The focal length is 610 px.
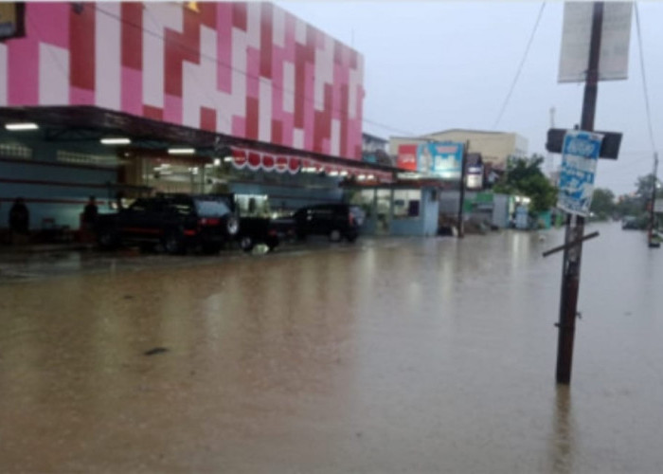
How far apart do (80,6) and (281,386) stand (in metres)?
14.9

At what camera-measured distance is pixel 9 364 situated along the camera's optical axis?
19.5ft

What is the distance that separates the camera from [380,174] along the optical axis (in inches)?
1148

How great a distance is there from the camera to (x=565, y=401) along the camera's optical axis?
5312 millimetres

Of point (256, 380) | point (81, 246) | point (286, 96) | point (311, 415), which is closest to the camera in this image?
point (311, 415)

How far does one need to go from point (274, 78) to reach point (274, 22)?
2.27 metres

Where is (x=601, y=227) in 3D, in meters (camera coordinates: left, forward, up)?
(-33.83, 76.69, 1.13)

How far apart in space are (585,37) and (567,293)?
2.37 metres

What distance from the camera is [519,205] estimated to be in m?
59.2

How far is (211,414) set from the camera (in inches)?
186

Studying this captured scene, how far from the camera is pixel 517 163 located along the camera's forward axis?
6562 centimetres

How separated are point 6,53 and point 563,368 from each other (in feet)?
51.0

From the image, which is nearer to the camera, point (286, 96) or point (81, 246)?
point (81, 246)

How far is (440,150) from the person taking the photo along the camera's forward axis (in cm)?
4175

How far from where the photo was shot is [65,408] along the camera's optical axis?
15.7 ft

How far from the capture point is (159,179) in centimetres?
2300

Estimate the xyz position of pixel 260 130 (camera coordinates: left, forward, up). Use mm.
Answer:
(2829, 24578, 4272)

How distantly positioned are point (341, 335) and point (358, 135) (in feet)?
82.9

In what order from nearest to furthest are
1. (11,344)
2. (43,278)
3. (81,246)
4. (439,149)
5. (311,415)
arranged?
(311,415) → (11,344) → (43,278) → (81,246) → (439,149)

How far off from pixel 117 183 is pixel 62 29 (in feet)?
20.5

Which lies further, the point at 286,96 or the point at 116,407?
the point at 286,96

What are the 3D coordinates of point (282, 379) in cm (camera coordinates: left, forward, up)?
(45, 571, -133)
